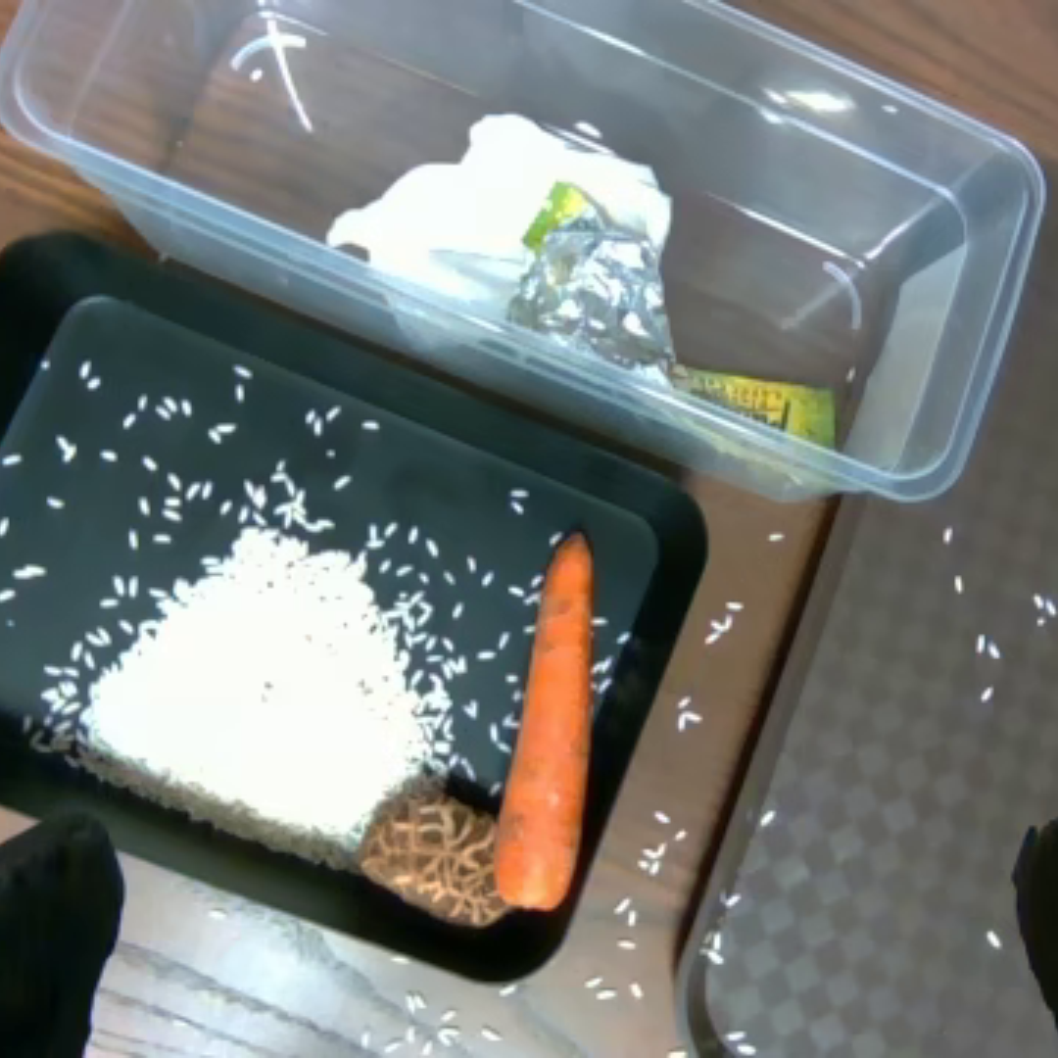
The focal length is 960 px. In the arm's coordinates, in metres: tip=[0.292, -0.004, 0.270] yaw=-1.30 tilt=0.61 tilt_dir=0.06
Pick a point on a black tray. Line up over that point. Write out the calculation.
Black tray: pixel (77, 307)
Where the gripper would land: (465, 714)
Error right in the picture: about -0.153 m
Error up in the picture: about 0.152 m
Picture right, in the arm's axes = (cos(yaw), sin(yaw)) = (cos(-1.30), sin(-1.30)) = (0.267, -0.964)
Picture up, in the arm's axes = (-sin(yaw), cos(yaw)) = (0.964, 0.267)
Move = error right * picture right + error up * picture up = -0.153 * (0.267, -0.964) + 0.152 * (0.964, 0.267) = (0.106, 0.188) m
Target = tip + move = (0.292, -0.004) + (0.106, 0.188) = (0.398, 0.184) m
Length of the move = sqrt(0.106^2 + 0.188^2) = 0.216 m
Lined up already (within 0.02 m)? 0.216 >= 0.02, so no
